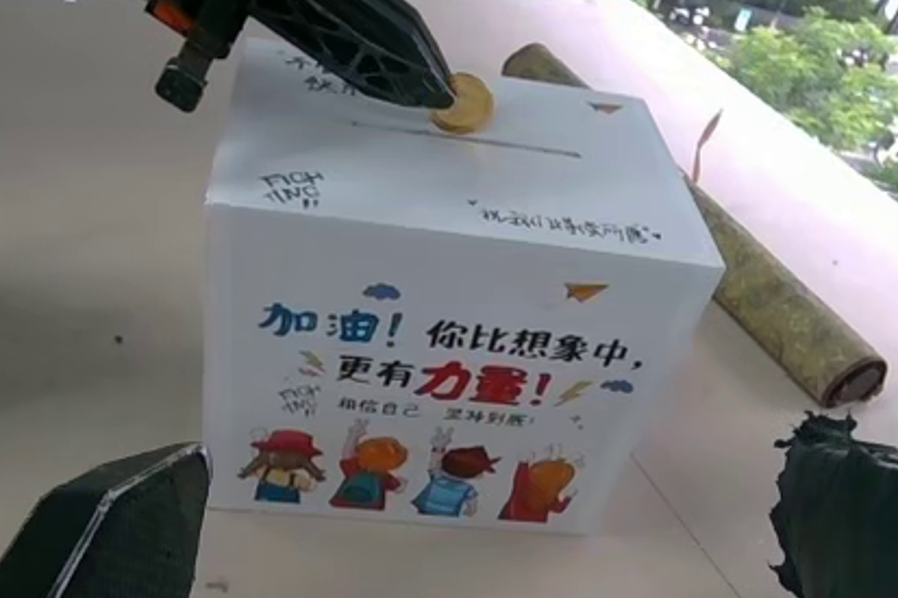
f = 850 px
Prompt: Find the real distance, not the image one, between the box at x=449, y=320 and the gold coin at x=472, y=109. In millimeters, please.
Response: ~87mm

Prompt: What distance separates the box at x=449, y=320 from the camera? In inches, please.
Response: ~11.9in

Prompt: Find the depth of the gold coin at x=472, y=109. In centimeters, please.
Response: ~32.5cm

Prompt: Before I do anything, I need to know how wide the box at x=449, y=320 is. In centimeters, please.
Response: ~17.4cm

